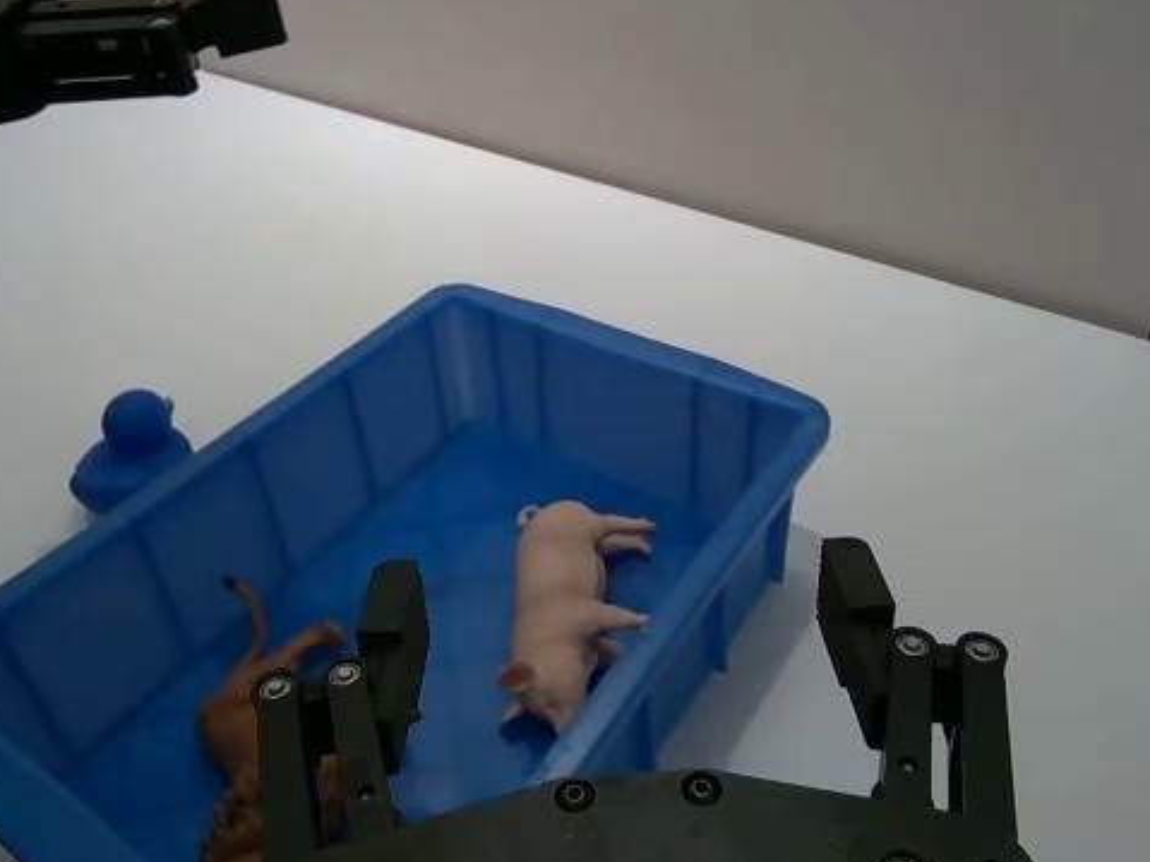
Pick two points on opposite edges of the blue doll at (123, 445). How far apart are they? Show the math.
Physical span ≈ 4.9 cm
Edges: (70, 483), (172, 412)
Span in pixels = √((172 - 70)² + (483 - 412)²) = 124 px
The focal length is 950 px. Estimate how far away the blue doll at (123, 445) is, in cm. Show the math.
Depth = focal length × physical span / span in pixels = 950 × 4.9 / 124 = 37.5 cm
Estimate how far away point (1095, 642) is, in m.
0.333
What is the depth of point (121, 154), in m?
0.716
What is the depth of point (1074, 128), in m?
0.463
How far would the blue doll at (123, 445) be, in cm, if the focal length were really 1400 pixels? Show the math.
Depth = focal length × physical span / span in pixels = 1400 × 4.9 / 124 = 55.3 cm
